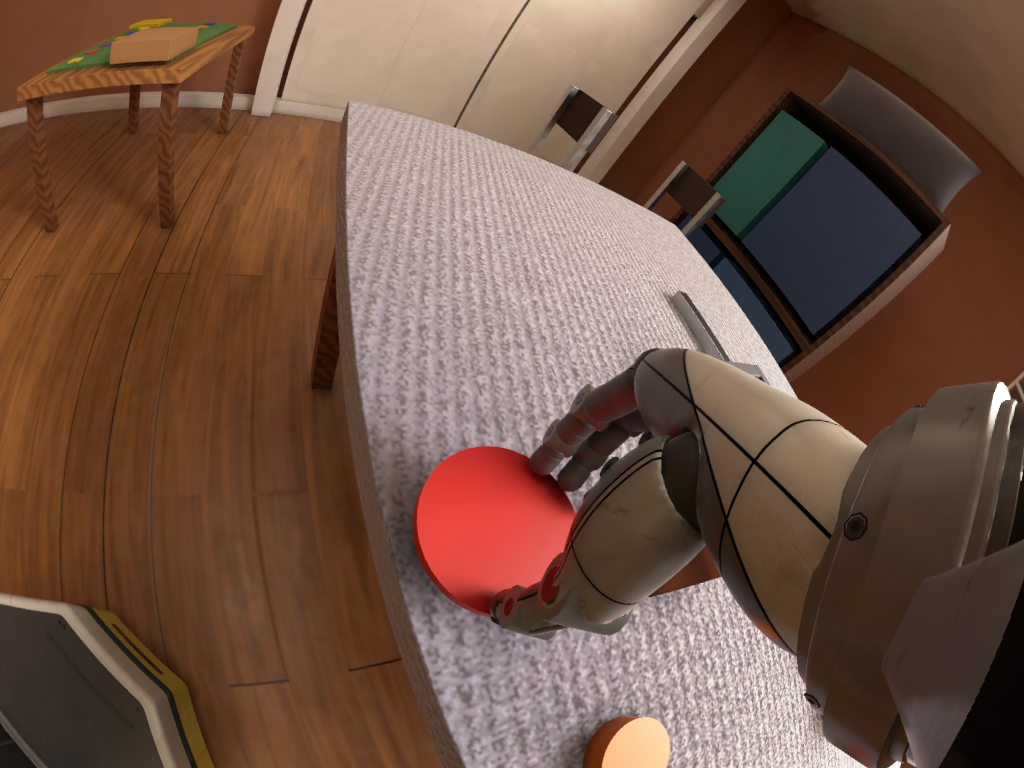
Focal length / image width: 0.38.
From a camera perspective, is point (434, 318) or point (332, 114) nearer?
point (434, 318)

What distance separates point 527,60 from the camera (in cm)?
201.2

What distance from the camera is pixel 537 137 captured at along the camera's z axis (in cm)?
138.8

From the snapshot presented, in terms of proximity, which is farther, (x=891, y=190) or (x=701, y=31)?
(x=701, y=31)

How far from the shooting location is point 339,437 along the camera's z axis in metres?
0.960

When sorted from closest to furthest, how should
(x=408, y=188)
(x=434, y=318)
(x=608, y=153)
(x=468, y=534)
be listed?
(x=468, y=534) < (x=434, y=318) < (x=408, y=188) < (x=608, y=153)

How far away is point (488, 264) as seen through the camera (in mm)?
385

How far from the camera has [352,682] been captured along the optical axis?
0.624 metres

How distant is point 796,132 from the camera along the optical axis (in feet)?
3.984

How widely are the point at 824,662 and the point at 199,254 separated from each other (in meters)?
1.574

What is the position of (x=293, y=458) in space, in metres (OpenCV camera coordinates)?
(-0.553, 0.189, 0.860)

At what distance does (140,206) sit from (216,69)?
1407mm

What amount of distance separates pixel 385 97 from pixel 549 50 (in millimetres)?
1172

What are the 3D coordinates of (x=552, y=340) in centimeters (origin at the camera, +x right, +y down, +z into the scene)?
(3.8, -4.1, 36.3)

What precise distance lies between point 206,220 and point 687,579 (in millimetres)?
1740

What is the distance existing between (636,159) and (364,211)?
12.212ft

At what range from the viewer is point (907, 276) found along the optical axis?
98.5cm

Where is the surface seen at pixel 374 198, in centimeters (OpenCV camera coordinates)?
(-14.5, -19.6, 35.8)

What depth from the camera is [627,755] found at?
147 mm

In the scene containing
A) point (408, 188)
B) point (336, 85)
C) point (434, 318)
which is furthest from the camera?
point (336, 85)

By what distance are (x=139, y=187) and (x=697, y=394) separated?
2053mm

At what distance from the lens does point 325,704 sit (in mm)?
562
